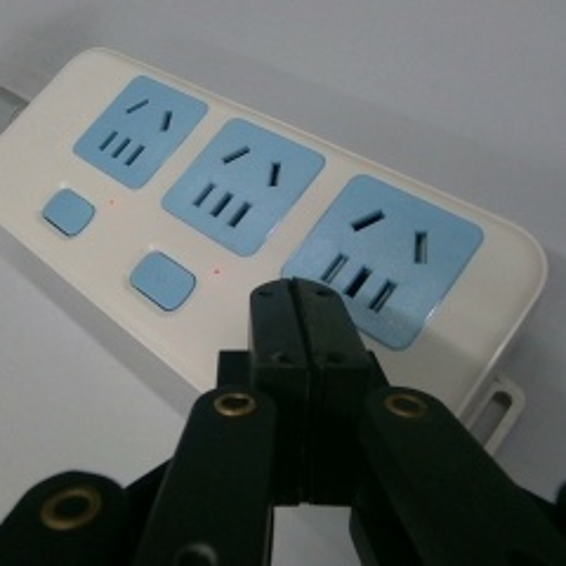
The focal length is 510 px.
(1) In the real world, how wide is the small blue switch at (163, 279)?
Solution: Close to 1.1 centimeters.
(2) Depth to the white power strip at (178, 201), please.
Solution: I'd say 13.8 centimeters.
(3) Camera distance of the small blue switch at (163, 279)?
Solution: That's 12.9 centimeters.
